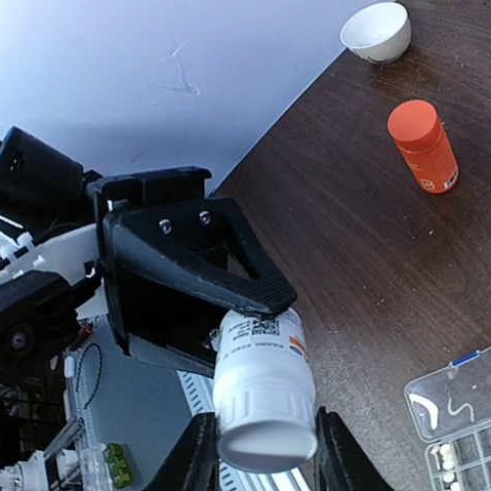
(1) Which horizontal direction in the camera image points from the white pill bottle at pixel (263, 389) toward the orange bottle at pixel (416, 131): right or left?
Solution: Right
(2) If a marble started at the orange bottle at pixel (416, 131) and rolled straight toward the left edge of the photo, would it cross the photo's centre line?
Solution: Yes
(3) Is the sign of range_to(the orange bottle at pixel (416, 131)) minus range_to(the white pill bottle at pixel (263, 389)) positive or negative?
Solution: Positive
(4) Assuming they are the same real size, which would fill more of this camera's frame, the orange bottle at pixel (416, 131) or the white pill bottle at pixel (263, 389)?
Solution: The white pill bottle
